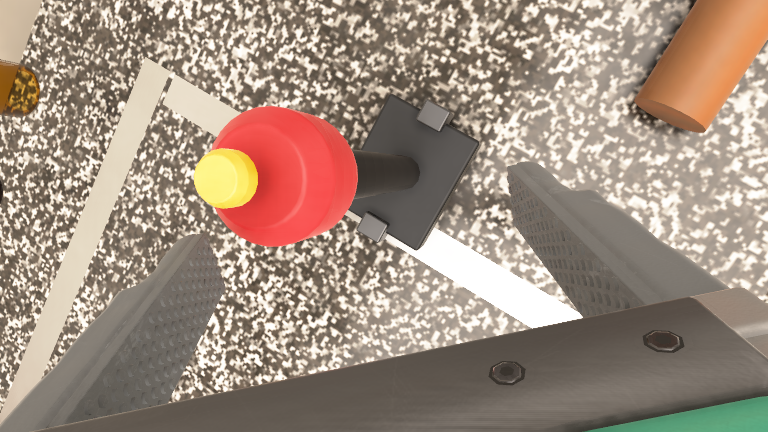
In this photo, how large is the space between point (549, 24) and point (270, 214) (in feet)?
1.12

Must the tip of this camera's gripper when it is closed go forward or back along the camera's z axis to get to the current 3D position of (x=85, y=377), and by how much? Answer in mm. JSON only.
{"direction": "back", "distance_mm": 76}

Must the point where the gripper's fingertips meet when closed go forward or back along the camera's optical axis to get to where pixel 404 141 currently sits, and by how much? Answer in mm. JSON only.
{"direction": "forward", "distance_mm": 252}

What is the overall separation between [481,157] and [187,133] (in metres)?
0.30

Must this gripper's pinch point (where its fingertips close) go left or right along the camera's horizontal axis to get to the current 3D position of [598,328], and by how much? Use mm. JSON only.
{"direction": "right", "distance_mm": 39}

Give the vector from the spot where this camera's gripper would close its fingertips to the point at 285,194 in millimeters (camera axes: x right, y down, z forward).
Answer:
(-28, -13, 2)

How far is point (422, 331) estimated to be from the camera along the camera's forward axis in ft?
1.57

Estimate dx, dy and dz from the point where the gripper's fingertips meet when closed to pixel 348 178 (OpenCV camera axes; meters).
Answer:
(-0.006, -0.020, 0.022)

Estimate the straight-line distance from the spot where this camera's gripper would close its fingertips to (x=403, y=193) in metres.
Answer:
0.26

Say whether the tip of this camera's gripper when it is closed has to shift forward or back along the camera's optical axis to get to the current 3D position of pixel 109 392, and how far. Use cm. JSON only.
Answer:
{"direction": "back", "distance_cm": 7.4}

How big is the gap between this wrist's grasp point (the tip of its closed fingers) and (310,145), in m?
0.04

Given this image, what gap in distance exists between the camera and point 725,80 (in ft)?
1.16

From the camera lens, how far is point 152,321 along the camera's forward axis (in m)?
0.13

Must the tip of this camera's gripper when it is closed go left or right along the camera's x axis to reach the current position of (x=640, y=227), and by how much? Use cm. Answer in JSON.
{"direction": "right", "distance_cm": 6.8}

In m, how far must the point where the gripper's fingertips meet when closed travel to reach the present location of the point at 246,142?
0.05

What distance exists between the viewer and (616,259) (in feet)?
0.35

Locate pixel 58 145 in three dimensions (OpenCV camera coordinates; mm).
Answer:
(-367, -79, 567)

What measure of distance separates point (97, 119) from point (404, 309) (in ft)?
1.29

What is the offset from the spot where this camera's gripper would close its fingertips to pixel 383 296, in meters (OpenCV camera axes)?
(0.008, 0.073, 0.301)

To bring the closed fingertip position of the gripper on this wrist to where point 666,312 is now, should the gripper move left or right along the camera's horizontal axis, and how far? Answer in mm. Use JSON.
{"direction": "right", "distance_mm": 48}
